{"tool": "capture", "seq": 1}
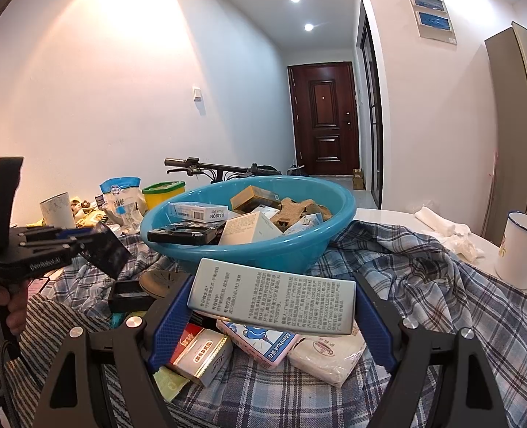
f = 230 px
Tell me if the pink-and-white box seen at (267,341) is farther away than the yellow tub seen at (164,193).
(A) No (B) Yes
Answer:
A
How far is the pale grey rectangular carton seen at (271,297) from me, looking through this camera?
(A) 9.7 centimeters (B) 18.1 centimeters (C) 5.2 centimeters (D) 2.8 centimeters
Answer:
A
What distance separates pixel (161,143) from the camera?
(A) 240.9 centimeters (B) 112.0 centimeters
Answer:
B
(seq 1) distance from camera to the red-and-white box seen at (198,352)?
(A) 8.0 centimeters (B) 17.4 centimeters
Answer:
B
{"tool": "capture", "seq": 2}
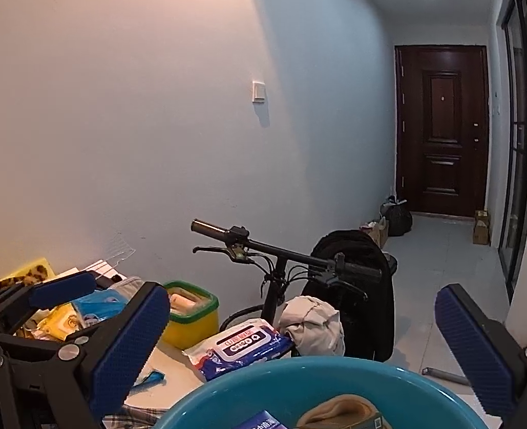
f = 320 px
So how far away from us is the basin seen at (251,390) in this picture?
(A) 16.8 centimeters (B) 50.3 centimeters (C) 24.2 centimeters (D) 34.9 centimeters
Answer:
D
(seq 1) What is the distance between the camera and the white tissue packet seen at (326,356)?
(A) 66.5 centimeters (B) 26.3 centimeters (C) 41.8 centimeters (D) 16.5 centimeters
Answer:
D
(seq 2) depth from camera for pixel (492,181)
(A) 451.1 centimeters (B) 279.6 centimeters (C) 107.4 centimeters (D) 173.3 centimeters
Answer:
B
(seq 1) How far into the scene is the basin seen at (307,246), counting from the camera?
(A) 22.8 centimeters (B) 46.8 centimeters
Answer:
A
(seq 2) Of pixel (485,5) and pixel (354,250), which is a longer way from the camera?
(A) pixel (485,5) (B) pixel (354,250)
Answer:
A
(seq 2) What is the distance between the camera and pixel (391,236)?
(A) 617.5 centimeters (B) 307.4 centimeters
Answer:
B
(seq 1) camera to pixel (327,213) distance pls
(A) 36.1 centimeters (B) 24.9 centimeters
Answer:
A
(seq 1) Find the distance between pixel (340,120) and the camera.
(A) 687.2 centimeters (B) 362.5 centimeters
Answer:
B
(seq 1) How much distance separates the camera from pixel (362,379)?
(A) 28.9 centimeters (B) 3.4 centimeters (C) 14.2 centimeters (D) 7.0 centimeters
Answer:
C
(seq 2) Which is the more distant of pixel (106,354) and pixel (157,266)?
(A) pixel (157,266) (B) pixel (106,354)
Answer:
A
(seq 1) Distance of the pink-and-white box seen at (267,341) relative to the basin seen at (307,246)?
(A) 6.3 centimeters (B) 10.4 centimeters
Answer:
B
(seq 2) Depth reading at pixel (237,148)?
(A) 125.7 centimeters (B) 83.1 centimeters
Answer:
A
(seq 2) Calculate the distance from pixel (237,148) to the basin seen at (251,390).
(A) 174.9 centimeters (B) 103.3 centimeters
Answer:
B
